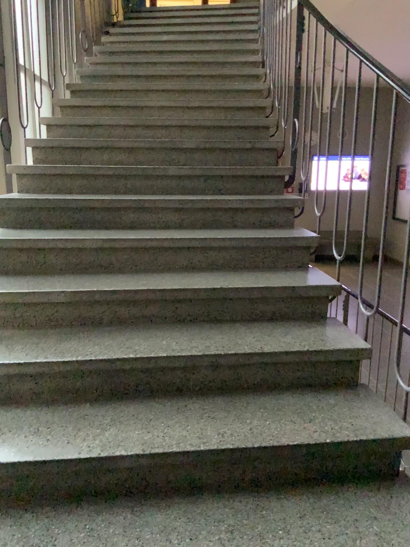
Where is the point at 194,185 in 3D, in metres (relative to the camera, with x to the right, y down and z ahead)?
(-0.06, -0.47, 2.58)

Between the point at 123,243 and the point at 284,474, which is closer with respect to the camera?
the point at 284,474

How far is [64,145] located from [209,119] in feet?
3.34

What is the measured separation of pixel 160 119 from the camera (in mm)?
3189

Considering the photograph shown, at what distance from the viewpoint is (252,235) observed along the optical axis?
2186 millimetres

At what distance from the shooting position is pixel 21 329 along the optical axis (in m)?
1.77

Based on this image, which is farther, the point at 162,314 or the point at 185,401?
the point at 162,314

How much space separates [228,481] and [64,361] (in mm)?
653

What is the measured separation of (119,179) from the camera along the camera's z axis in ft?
8.48

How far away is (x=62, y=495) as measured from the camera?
1297mm

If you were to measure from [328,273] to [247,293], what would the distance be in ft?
1.54

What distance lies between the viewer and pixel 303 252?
7.11 ft

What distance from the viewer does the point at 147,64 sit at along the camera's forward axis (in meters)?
4.15

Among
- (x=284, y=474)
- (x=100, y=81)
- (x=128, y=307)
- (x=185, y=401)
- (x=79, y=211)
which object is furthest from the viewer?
(x=100, y=81)

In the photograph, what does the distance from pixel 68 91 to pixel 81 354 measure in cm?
268

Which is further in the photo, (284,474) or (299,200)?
(299,200)

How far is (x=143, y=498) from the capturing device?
4.31 ft

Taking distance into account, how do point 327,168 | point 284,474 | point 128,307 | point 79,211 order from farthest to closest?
point 79,211
point 327,168
point 128,307
point 284,474

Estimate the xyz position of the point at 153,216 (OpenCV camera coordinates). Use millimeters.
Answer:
(-266, -273, 2391)

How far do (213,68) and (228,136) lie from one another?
1326 millimetres

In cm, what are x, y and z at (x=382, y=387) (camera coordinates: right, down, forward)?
(67, 45, 171)

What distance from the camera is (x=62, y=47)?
11.6 feet

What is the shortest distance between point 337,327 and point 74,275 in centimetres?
112
